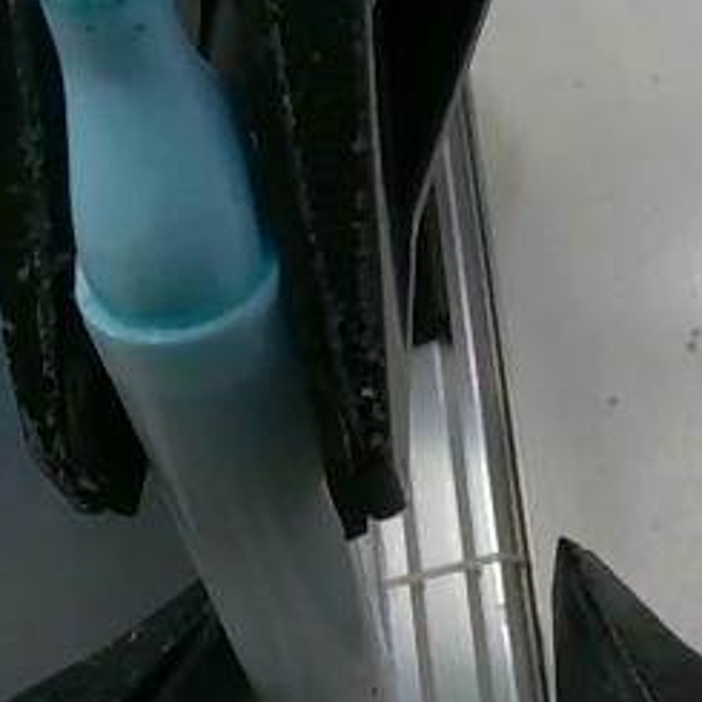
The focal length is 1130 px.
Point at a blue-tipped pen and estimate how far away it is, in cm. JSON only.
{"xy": [167, 207], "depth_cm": 7.3}
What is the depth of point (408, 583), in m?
0.498
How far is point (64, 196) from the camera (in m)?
0.078
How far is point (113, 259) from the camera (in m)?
0.074
